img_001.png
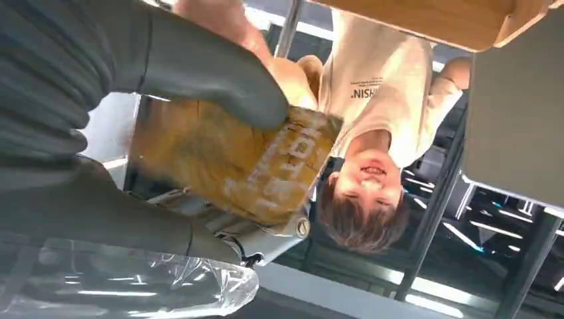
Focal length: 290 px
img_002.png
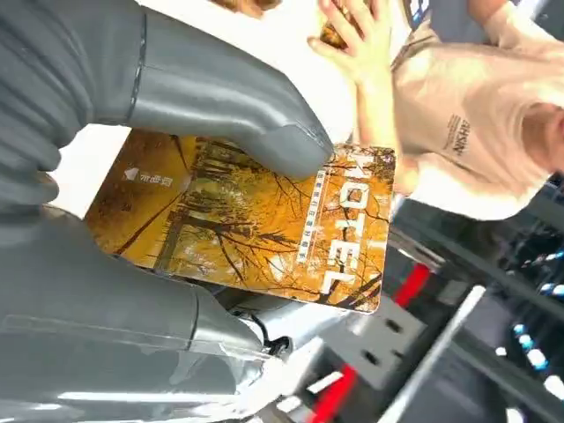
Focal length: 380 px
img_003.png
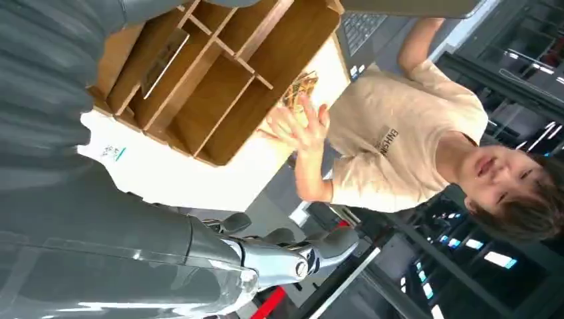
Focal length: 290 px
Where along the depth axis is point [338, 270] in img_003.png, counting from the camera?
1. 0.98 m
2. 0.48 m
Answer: 1
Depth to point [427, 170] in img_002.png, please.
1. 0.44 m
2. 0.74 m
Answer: 2
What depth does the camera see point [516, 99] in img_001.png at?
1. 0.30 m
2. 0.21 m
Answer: 2
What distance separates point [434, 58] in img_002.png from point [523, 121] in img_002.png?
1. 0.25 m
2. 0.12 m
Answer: 1
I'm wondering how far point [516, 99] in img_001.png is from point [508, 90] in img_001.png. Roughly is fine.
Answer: 0.01 m
